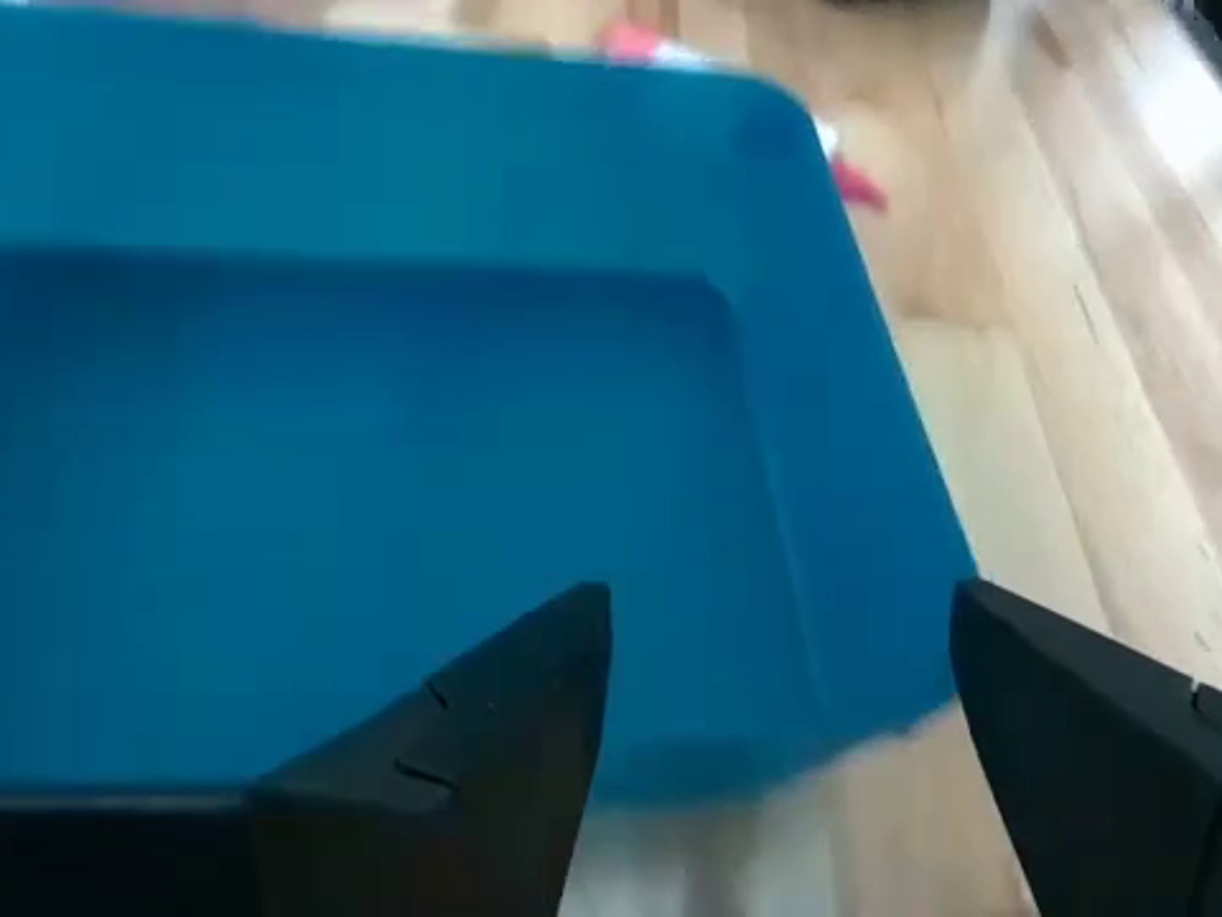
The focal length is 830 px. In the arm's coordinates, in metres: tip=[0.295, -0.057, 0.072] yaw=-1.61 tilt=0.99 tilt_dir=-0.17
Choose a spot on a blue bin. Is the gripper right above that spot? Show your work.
Blue bin: at (390, 345)
Where the gripper would land: (690, 772)
Error right in the image ~ -0.088 m
Error up in the image ~ 0.119 m
Image right, in the arm's axes = (cos(yaw), sin(yaw)) = (cos(-1.61), sin(-1.61)) = (-0.039, -0.999)
Image up, in the arm's axes = (-sin(yaw), cos(yaw)) = (0.999, -0.039)
Move = error right * image right + error up * image up = -0.088 * (-0.039, -0.999) + 0.119 * (0.999, -0.039) = (0.122, 0.083) m
Goal = tip + move = (0.295, -0.057) + (0.122, 0.083) = (0.417, 0.026) m
Length of the move = sqrt(0.122**2 + 0.083**2) = 0.148 m
Lined up (within 0.02 m)? 0.148 >= 0.02, so no
